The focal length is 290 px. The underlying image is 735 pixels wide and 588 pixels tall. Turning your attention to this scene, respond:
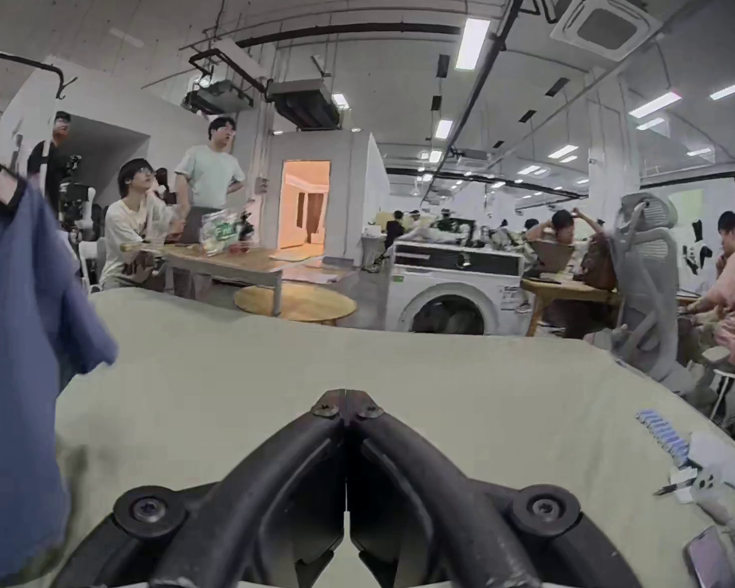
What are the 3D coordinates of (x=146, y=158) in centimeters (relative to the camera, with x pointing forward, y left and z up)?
(338.8, 363.1, 218.0)

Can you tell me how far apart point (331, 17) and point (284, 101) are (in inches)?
73.85

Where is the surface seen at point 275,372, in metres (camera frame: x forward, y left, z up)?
(0.590, 0.198, -0.175)

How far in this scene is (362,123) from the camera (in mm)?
7072

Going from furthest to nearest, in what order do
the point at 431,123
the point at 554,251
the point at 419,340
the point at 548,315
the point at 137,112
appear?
the point at 431,123 > the point at 137,112 > the point at 548,315 > the point at 554,251 > the point at 419,340

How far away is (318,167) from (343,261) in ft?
7.528

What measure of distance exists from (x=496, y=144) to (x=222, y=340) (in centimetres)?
890.7

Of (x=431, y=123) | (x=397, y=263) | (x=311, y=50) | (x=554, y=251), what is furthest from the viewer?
(x=431, y=123)

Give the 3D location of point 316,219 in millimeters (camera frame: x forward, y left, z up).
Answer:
(6528, 1201, 1769)

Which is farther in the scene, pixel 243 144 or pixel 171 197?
pixel 243 144

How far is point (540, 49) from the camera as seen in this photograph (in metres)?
3.773

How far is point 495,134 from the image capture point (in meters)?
7.021

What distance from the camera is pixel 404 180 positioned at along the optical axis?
7.527 metres

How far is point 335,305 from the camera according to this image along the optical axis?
1.777 m

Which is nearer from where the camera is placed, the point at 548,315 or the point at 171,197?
the point at 548,315

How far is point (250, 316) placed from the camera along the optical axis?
0.951m

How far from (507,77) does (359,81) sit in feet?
12.908

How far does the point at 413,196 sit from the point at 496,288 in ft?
23.121

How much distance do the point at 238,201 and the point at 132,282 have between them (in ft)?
15.286

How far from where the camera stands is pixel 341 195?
19.469 feet

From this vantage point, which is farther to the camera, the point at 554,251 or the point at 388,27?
the point at 388,27

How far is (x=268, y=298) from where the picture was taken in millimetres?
1704

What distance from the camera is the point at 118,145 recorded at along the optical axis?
3.295m
